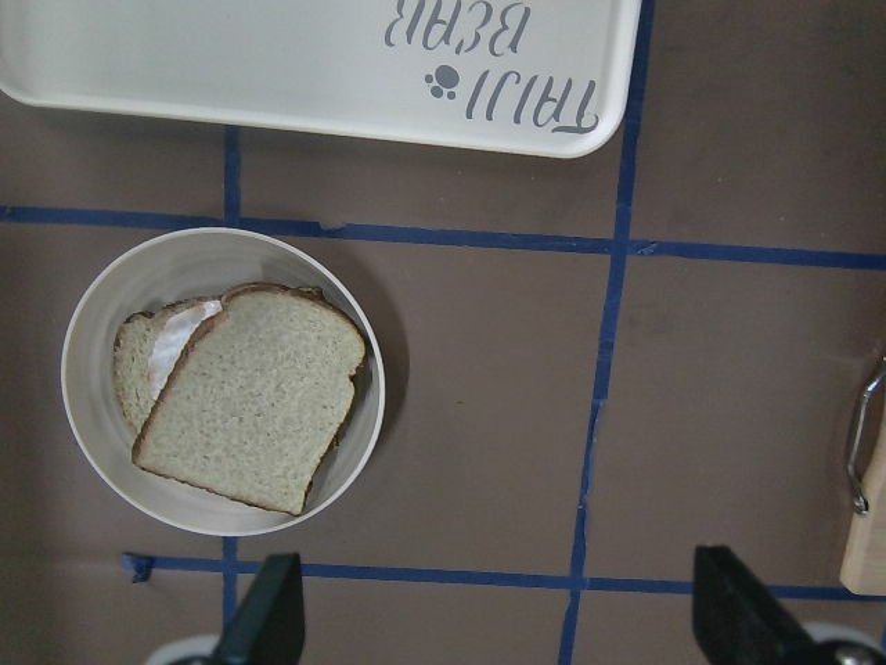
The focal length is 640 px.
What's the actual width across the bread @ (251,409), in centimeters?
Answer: 10.2 centimeters
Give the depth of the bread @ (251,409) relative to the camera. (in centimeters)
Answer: 39.0 centimeters
